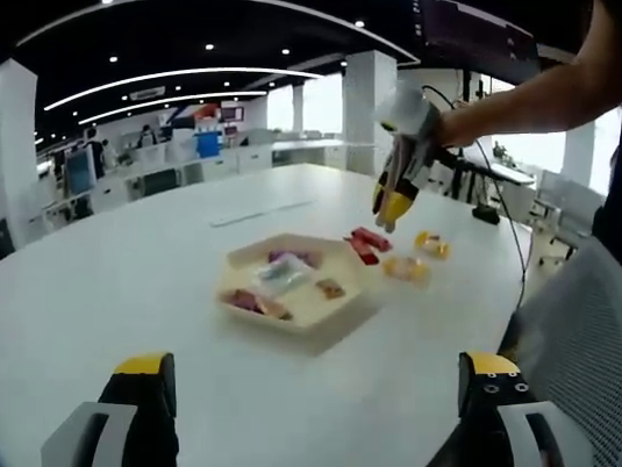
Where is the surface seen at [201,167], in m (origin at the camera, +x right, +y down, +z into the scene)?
(-1.082, -0.665, 2.218)

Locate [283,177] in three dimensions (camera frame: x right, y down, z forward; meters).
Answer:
(-0.122, -0.249, 1.060)

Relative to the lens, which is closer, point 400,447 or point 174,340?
point 400,447

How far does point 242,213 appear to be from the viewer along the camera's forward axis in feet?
2.086

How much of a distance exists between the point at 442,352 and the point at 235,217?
538 mm

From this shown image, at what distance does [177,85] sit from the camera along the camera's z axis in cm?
475.6

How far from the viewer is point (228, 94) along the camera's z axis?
217.68 inches

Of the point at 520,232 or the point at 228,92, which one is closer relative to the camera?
the point at 520,232

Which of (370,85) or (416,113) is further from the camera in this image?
(370,85)

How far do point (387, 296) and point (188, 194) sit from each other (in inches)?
33.09

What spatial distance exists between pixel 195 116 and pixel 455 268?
6.716 metres

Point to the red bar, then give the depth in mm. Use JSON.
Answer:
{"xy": [364, 248], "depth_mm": 426}

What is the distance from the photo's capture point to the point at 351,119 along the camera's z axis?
4.344 meters

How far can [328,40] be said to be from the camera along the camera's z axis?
354.4 cm

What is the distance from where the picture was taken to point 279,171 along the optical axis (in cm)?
118.7

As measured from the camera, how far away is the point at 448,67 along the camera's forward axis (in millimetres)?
3529

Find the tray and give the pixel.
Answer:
[283,317]

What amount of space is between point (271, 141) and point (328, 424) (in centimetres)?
401.8

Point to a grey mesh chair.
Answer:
(584,352)

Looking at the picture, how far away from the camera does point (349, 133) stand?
4.481m
